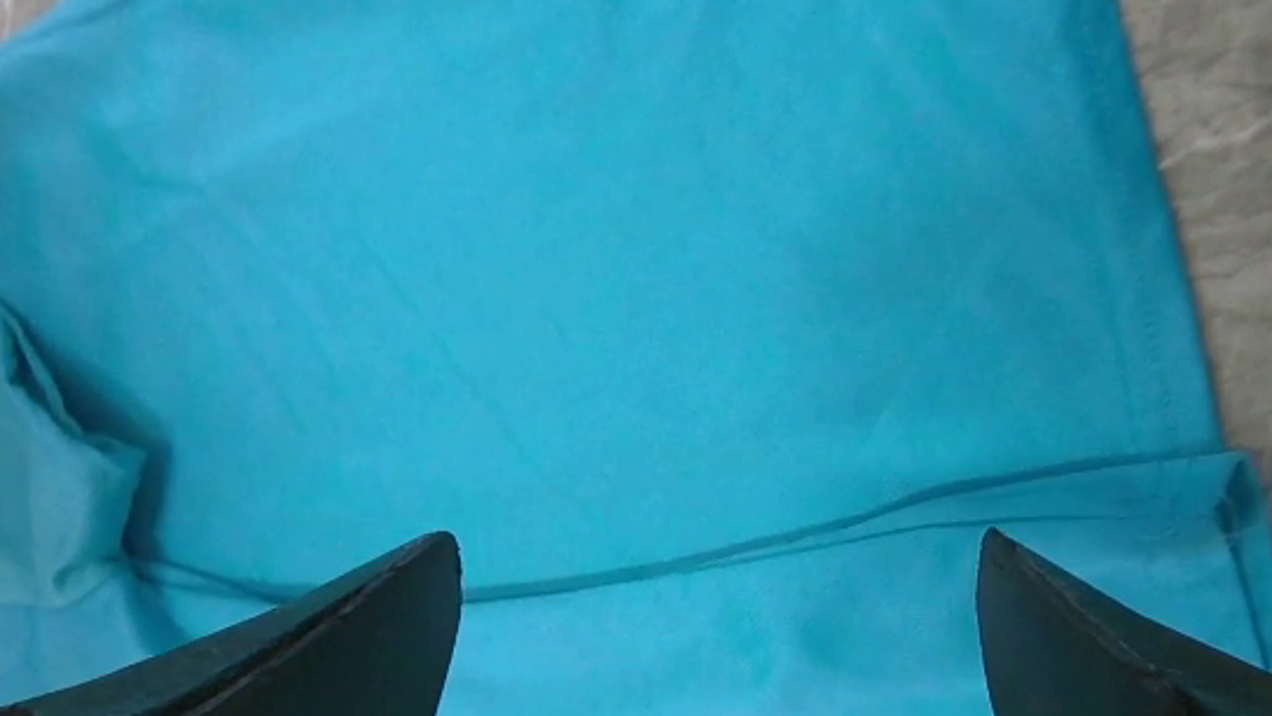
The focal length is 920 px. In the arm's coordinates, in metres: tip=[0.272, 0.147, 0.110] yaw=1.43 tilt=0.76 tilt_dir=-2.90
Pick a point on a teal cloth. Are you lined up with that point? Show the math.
Teal cloth: pixel (697, 249)
Where the gripper would land, going straight down: (855, 449)
Error right in the image ≈ -0.044 m
Error up in the image ≈ 0.051 m
Image right, in the arm's axes = (cos(yaw), sin(yaw)) = (cos(1.43), sin(1.43)) = (0.140, 0.990)
Image up, in the arm's axes = (-sin(yaw), cos(yaw)) = (-0.990, 0.140)
Move = error right · image right + error up · image up = -0.044 · (0.140, 0.990) + 0.051 · (-0.990, 0.140) = (-0.057, -0.036) m
Goal = tip + move = (0.272, 0.147) + (-0.057, -0.036) = (0.215, 0.111) m
Length of the move = √((-0.057)² + (-0.036)²) = 0.067 m
Lined up (within 0.02 m)? 0.067 ≥ 0.02, so no
